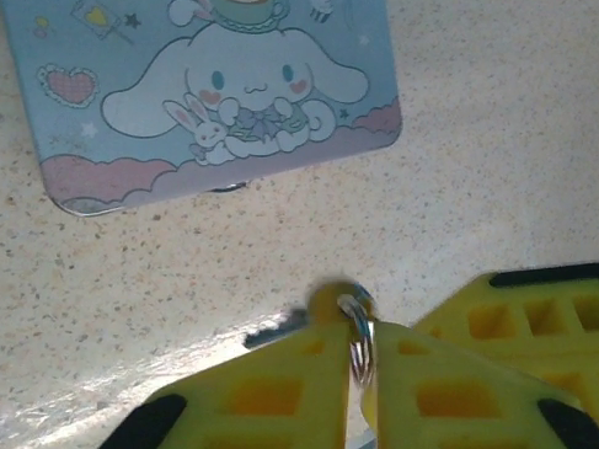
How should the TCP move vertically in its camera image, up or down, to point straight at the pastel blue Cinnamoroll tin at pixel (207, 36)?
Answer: Up
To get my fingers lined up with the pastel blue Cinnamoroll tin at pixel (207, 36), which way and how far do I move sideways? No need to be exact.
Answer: 0.07 m left
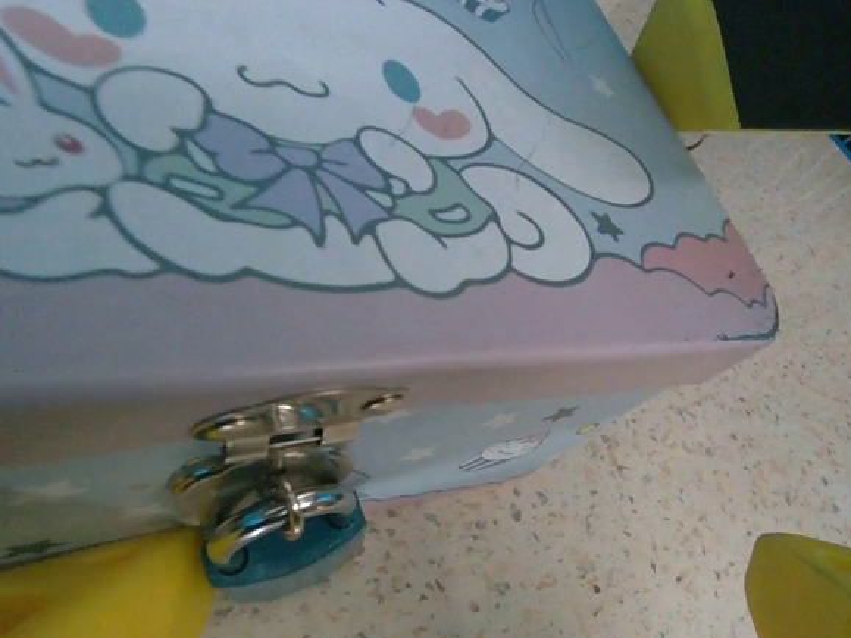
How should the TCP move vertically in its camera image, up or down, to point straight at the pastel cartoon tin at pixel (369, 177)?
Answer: Up
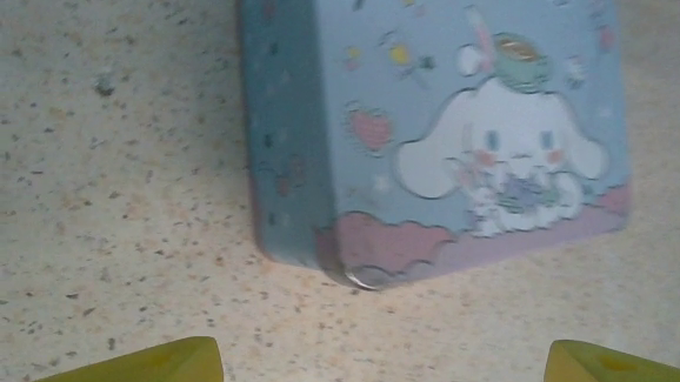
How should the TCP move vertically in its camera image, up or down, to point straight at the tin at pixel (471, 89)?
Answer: Up
